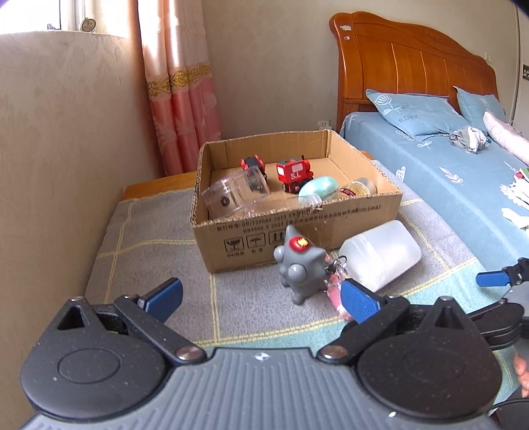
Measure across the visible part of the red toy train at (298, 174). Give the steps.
Real span ≈ 5.4 cm
Endpoints: (279, 180), (312, 171)
Apparent span = √((312 - 279)² + (180 - 171)²) = 34 px
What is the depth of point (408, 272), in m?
0.264
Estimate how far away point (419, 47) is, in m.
1.017
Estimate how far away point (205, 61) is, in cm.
87.3
